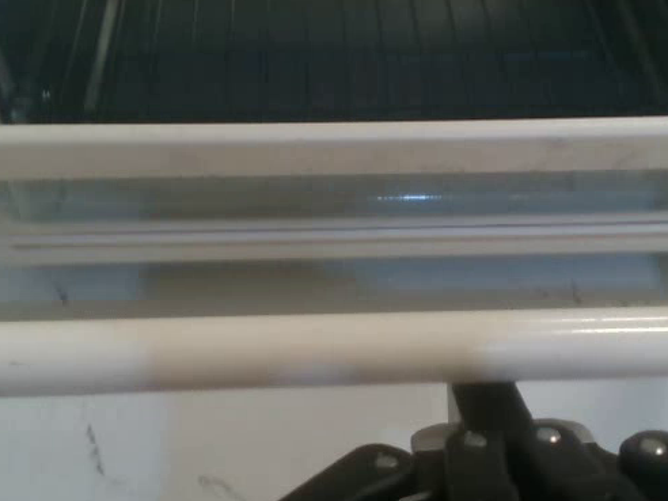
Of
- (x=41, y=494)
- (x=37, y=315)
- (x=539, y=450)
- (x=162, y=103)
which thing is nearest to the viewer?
(x=539, y=450)

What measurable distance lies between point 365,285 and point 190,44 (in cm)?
21.5

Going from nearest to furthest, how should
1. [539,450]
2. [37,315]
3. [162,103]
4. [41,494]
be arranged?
[539,450] → [41,494] → [37,315] → [162,103]

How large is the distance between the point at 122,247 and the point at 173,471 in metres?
0.111

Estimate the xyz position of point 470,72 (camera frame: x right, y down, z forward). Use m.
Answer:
(0.091, -0.118, 0.551)

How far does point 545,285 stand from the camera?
0.463 m

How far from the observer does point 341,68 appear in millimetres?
548

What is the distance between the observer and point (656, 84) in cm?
54.0

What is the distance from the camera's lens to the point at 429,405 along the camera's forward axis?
1.356 ft

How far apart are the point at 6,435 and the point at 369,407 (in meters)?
0.177

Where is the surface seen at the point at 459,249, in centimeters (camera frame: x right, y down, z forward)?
(6.4, -0.1, 41.7)

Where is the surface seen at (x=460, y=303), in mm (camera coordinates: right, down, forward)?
(70, 29, 452)

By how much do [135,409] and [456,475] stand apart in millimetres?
313

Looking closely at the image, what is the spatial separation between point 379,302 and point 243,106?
0.162m

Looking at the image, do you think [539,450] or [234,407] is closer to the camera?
[539,450]

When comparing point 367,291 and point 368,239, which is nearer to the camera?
point 368,239

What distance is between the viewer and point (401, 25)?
1.886 feet

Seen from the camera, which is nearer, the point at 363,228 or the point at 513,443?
the point at 513,443

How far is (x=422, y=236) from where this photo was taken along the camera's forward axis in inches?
16.23

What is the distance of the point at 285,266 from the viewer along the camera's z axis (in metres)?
0.467

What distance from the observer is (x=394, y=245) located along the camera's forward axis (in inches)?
16.25

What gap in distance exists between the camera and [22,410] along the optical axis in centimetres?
40.5
